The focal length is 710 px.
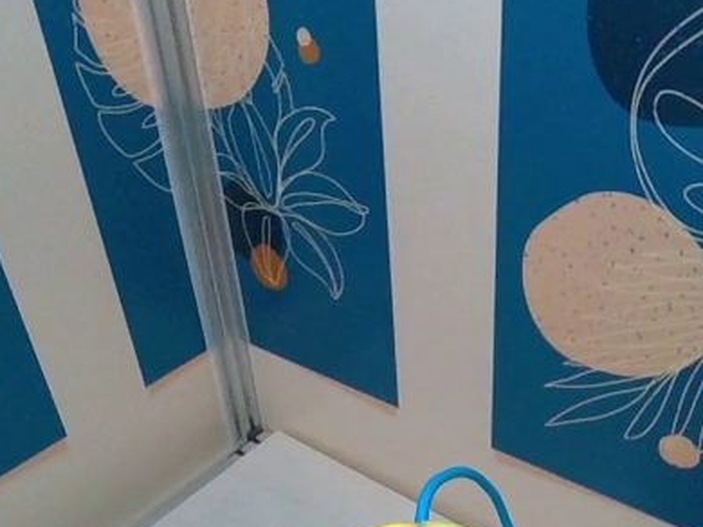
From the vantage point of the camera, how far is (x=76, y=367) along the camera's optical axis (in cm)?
81.5

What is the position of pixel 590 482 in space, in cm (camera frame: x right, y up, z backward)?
(23.6, -21.6, -67.0)

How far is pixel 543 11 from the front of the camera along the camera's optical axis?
1.722 ft

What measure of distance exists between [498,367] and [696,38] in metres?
0.351

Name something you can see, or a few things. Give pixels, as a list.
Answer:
- thin blue cable (462,471)

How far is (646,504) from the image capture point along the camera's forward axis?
0.634 m

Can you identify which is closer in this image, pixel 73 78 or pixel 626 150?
pixel 626 150

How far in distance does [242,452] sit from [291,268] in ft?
1.059

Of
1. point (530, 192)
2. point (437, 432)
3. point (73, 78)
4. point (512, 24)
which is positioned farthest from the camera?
point (437, 432)

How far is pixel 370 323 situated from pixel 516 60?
34.4 cm

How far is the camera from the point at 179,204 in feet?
2.841

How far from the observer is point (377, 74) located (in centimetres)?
65.1

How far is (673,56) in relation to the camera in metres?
0.474

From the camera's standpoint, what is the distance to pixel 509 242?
625 mm

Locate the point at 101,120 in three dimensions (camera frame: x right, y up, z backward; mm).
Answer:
(-259, 148, -772)

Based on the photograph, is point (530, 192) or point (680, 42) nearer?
point (680, 42)

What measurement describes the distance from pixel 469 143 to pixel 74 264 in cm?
44.6

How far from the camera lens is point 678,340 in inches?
21.64
